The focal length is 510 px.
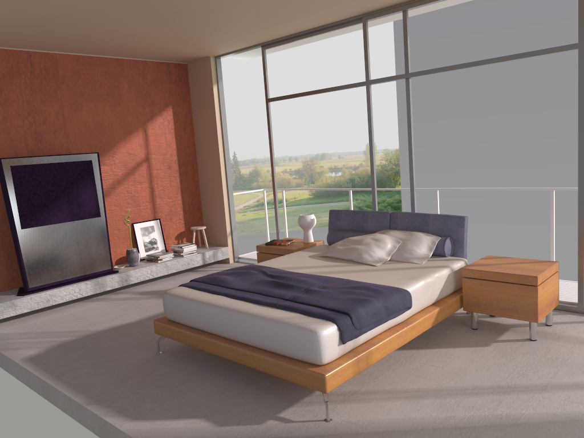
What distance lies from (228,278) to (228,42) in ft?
11.8

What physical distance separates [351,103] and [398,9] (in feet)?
64.9

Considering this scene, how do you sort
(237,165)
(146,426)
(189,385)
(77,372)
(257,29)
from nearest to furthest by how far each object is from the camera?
(146,426), (189,385), (77,372), (257,29), (237,165)

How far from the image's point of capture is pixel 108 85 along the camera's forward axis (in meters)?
6.98

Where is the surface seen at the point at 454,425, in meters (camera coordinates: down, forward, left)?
(1.24, 3.02, -0.97)

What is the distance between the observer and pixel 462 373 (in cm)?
368

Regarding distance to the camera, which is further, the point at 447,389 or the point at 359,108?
the point at 359,108

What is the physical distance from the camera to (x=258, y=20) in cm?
568

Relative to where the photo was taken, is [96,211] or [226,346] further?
[96,211]

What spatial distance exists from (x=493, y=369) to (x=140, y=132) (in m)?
5.71

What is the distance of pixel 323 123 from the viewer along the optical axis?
2481 centimetres

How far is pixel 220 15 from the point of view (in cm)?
534

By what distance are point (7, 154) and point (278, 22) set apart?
11.8 ft

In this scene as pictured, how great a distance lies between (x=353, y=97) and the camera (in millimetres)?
24850

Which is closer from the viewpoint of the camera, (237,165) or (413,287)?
(413,287)

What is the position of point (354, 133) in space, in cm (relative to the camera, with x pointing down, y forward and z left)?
(-425, 2506, -309)

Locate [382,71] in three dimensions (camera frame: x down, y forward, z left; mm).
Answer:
(-7249, 24868, -4445)

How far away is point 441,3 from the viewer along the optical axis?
557 centimetres

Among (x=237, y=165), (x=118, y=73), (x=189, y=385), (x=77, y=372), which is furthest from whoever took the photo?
(x=237, y=165)

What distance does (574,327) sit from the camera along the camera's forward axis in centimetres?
436

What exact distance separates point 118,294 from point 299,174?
18.8 metres

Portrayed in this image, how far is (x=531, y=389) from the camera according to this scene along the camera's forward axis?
3372 mm

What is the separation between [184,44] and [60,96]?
173 centimetres
